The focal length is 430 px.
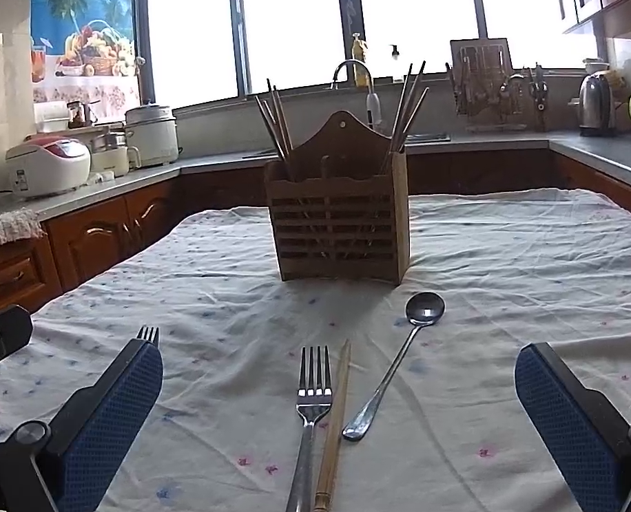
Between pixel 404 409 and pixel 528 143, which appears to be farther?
pixel 528 143

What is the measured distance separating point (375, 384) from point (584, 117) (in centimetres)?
146.1

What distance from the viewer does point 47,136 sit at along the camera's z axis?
4.582 ft

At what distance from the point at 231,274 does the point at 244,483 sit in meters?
0.344

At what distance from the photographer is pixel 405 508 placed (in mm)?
181

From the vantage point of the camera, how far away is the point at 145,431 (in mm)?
256

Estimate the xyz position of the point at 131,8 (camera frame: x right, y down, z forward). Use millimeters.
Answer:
(-1190, -1524, 2161)

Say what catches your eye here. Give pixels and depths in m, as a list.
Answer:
- slatted wooden utensil holder (339, 223): 0.453 m
- spoon (397, 367): 0.302 m
- wooden chopstick (326, 484): 0.202 m

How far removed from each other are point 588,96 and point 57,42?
2.409m

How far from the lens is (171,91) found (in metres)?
2.391

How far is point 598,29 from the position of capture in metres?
1.479

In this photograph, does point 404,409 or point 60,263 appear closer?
point 404,409

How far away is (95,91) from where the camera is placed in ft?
6.519

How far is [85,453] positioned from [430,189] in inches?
57.56

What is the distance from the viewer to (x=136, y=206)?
4.739ft

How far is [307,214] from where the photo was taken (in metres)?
0.464

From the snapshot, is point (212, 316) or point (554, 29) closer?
point (212, 316)

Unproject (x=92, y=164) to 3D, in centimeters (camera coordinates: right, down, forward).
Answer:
(-93.5, -36.1, 157.1)
